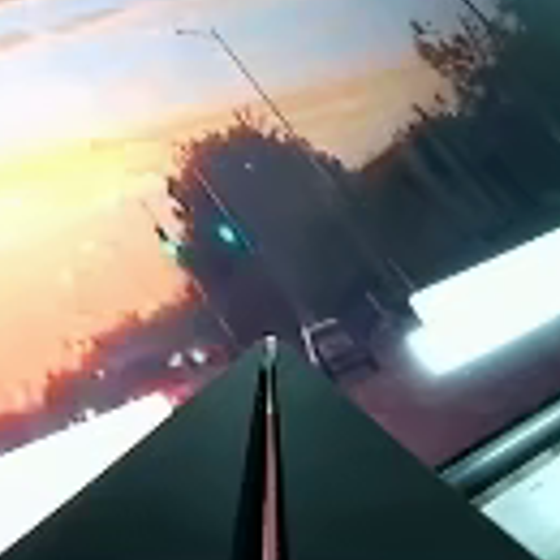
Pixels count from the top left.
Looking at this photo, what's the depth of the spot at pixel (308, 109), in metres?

0.577 metres.

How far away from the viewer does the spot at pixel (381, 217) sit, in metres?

0.555 metres.

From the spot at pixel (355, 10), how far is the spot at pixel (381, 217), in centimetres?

17.4 centimetres.

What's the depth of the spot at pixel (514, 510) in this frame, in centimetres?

48.1 centimetres.

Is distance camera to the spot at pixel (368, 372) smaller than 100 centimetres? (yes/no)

Yes.

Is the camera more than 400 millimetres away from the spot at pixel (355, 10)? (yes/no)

Yes.

